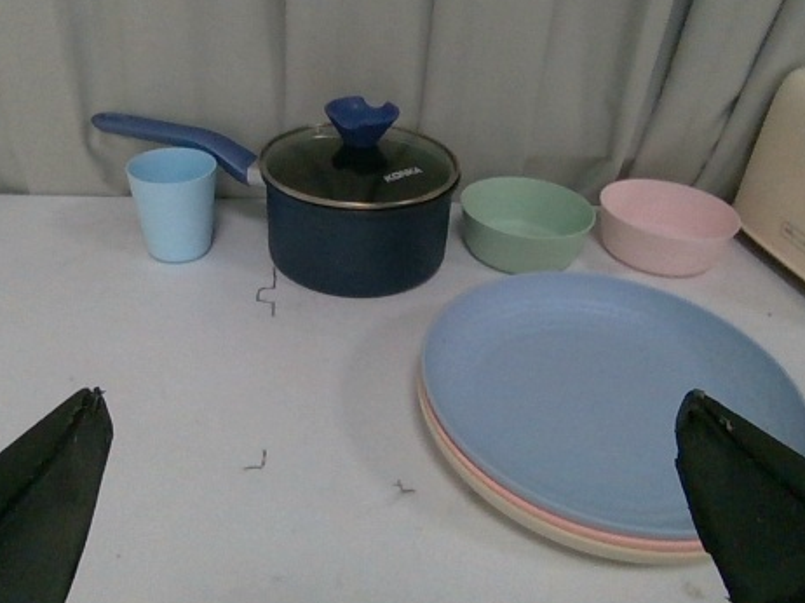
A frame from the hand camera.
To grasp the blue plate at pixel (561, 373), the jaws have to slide right.
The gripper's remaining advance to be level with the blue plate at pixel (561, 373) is 29.6 centimetres.
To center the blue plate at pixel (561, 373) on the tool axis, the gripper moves 16.3 centimetres right and 24.6 centimetres down.
